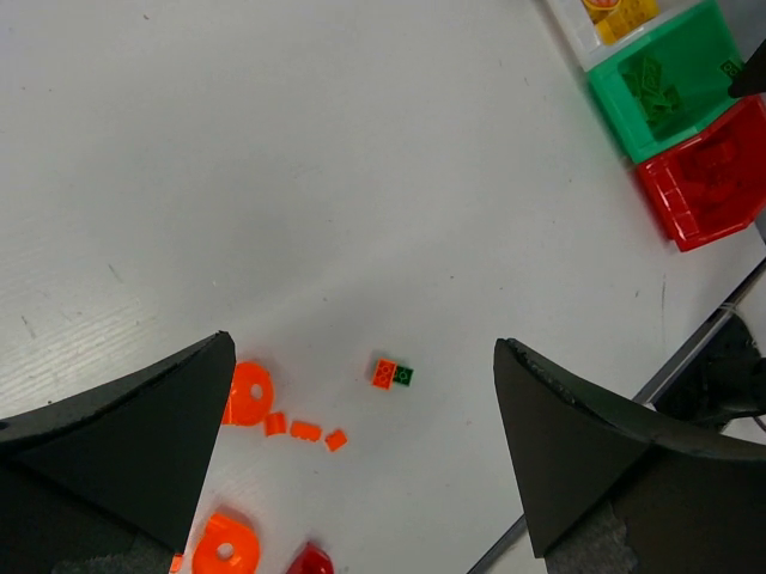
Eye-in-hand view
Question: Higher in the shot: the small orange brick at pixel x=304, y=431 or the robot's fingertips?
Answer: The robot's fingertips.

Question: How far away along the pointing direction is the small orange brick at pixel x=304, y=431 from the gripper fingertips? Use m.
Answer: Around 0.07 m.

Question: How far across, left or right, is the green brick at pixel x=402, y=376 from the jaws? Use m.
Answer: Right by 0.02 m.

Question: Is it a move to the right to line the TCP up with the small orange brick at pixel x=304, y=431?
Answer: Nope.

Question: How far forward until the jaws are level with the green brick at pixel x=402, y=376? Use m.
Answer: Around 0.12 m.

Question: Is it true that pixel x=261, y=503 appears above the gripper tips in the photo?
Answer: Nope.

